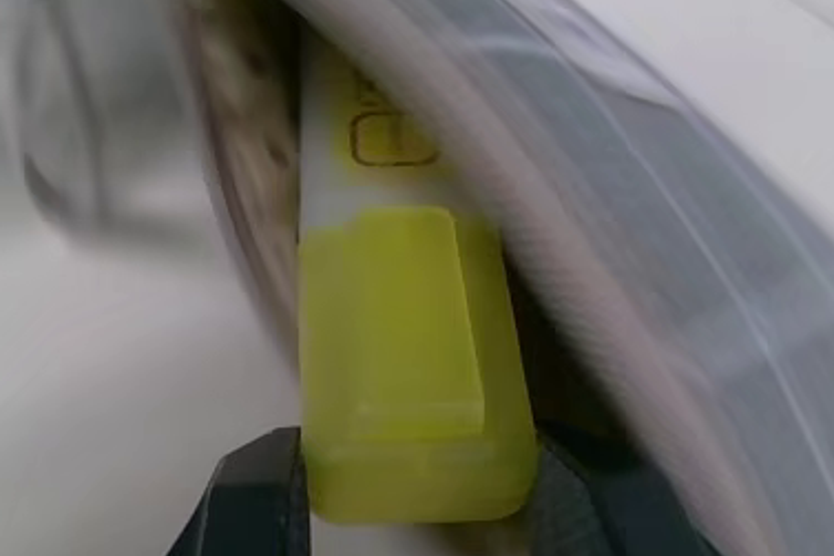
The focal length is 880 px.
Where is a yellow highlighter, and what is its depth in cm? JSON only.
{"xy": [419, 426], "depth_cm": 8.7}
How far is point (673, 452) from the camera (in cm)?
8.2
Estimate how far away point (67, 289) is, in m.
0.161
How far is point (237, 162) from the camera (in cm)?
12.9
